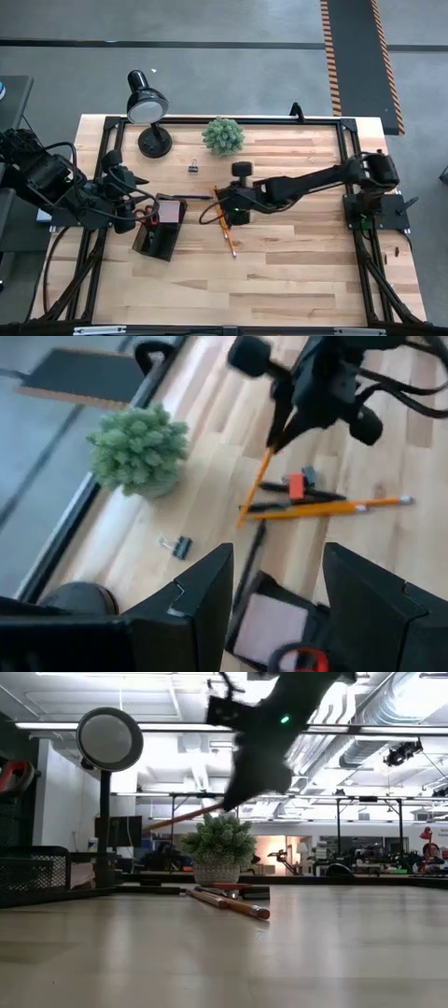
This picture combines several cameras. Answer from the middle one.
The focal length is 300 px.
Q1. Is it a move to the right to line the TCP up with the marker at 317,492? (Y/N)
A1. Y

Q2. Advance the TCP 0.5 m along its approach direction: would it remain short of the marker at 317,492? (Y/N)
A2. N

